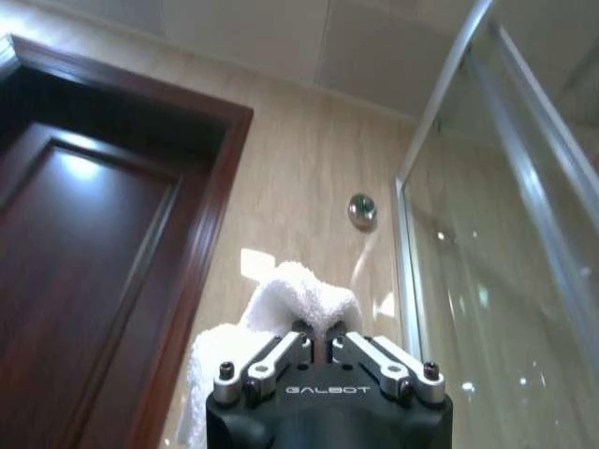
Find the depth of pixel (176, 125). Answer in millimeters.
Somewhere near 1025 mm.
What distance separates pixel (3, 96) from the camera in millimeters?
926 mm, roughly.
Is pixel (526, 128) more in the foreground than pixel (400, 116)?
yes
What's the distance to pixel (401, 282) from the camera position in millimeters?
Roughly 809 mm from the viewpoint.
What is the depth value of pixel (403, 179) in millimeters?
Pixel (403, 179) sits about 965 mm away.
